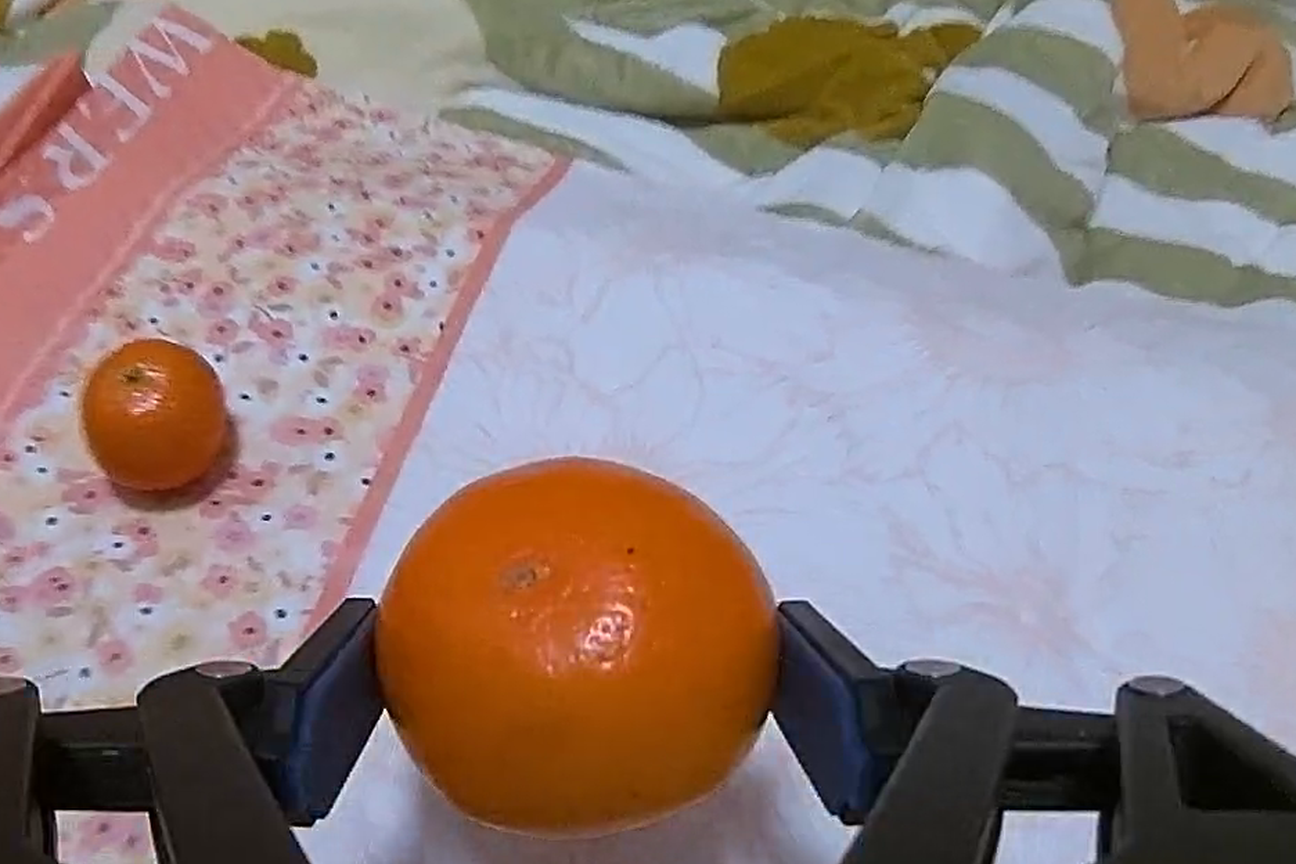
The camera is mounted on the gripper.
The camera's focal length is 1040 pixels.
Do you know how wide the larger orange at pixel [573, 639] is? -> about 0.050 meters
